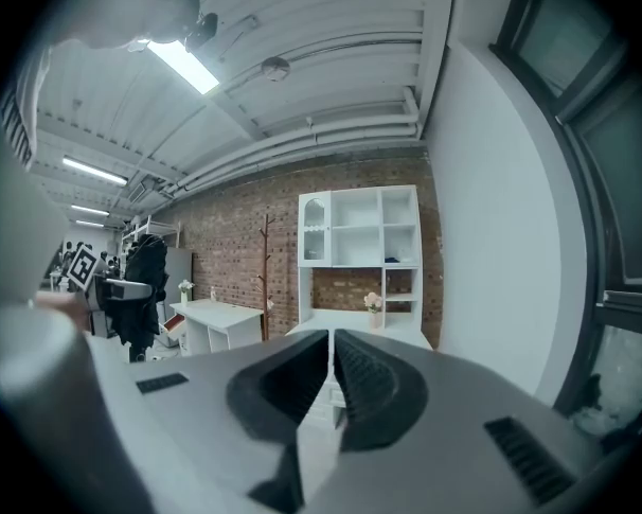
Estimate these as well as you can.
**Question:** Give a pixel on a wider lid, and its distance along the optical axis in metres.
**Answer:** Wider lid not found

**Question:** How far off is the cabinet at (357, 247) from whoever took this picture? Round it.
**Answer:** Approximately 1.5 m

